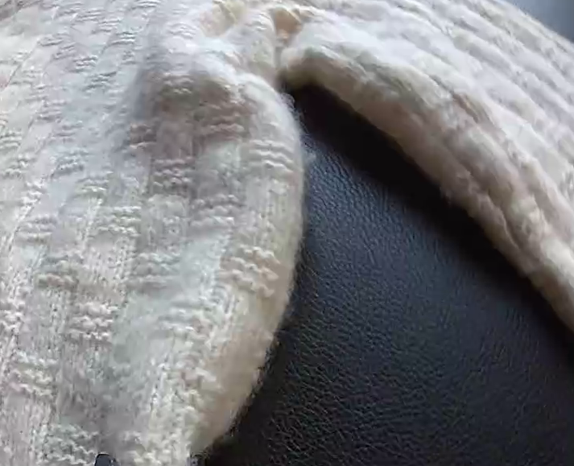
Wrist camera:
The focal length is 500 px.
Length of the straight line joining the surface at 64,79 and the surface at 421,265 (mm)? 168 mm
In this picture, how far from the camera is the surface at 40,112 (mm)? 189 mm
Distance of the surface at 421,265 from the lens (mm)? 147 mm
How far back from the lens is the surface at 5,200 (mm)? 161 mm
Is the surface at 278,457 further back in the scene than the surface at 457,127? no
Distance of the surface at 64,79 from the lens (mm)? 201 mm
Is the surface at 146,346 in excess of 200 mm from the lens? no
